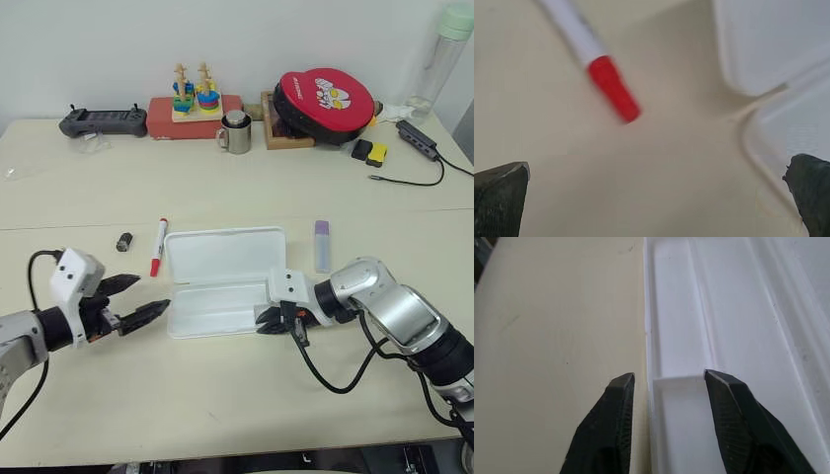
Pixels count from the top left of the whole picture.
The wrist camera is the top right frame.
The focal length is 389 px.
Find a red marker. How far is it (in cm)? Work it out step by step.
Location: (572, 29)
Edge pixels: (562, 38), (585, 22)
Span in the image = √((585 - 562)² + (38 - 22)²) = 28 px
Physical span ≈ 1.6 cm
Depth = focal length · physical span / span in the image = 389 · 1.6 / 28 = 22.2 cm
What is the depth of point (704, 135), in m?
0.187
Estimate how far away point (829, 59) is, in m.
0.205
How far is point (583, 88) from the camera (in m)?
0.196
